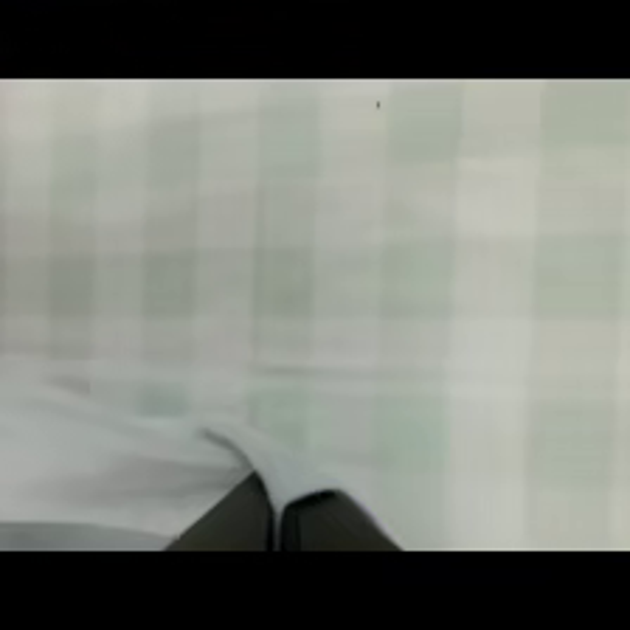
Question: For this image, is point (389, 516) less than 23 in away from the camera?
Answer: yes

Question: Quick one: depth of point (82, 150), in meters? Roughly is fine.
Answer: 0.43 m

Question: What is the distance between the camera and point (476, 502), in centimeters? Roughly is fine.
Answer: 33 cm

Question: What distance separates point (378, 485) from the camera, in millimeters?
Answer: 352 mm

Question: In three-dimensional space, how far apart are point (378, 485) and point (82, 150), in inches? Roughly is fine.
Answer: 11 in

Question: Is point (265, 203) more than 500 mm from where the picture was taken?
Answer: no

